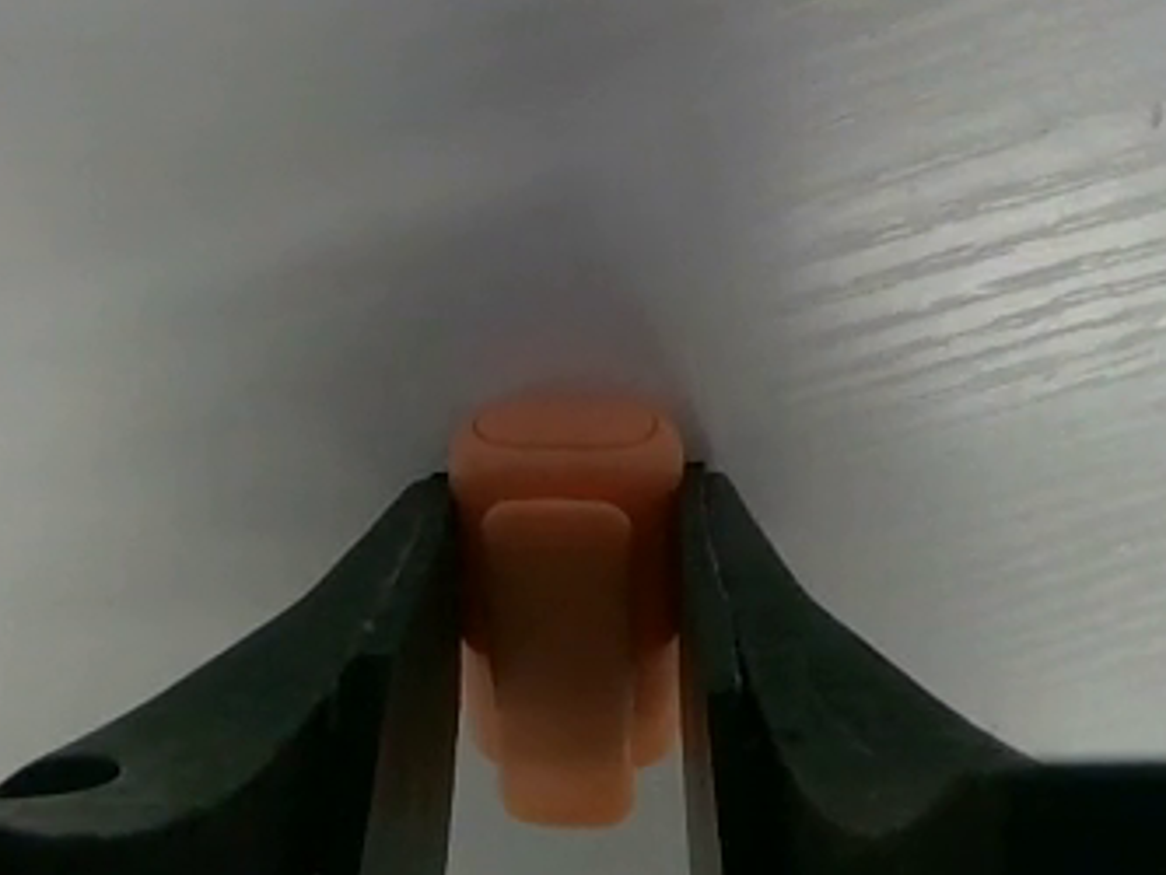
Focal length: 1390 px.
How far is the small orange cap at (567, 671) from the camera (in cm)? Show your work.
Real size ≈ 4.7 cm
Endpoints: (567, 390), (567, 827)
Size in pixels = 827 − 390 = 437 px
Distance = focal length × real size / size in pixels = 1390 × 4.7 / 437 = 14.9 cm
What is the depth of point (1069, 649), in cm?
16.2
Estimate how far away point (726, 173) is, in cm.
13.8
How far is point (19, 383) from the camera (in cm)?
14.7
